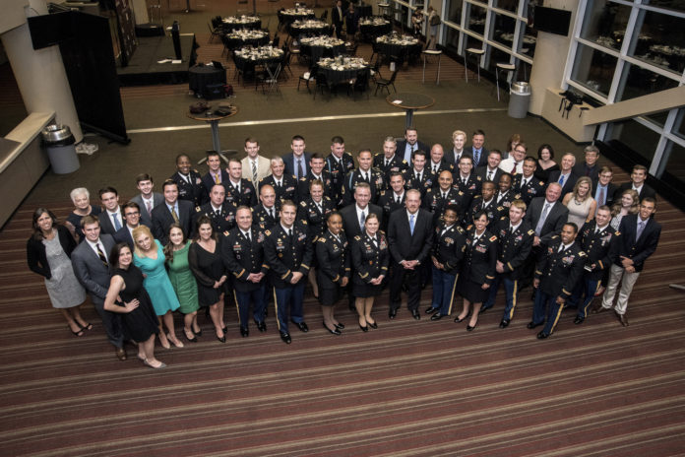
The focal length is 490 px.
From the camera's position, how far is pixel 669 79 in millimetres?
7949

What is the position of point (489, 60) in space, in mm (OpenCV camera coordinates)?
(4006, -4569, 13406)

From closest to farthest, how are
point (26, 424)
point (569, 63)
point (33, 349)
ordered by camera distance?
point (26, 424) → point (33, 349) → point (569, 63)

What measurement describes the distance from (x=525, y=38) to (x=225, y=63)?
821 centimetres

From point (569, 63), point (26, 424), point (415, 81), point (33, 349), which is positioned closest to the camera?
point (26, 424)

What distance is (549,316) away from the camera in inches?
194

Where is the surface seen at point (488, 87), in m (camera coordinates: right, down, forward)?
(3.81, -3.68, 12.82)

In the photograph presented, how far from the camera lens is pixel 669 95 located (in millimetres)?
7234

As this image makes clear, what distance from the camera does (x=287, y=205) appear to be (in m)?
4.48

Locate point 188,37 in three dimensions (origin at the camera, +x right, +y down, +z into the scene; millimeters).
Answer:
(-4763, -5889, 15227)

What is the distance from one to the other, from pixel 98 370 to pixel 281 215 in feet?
7.35

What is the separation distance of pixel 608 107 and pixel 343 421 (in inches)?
290

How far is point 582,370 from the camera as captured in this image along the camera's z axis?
4.60 metres

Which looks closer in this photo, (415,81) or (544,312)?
(544,312)

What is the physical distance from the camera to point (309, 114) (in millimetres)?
10852

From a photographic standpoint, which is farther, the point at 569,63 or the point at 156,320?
the point at 569,63

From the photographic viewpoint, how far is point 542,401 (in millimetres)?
4289

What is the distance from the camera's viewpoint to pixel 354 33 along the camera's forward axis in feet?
57.7

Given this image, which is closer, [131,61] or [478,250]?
[478,250]

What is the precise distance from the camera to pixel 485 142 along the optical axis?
950 cm

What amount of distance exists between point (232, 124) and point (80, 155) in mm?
2955

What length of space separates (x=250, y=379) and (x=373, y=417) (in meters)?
1.17

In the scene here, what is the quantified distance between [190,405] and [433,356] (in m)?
2.27
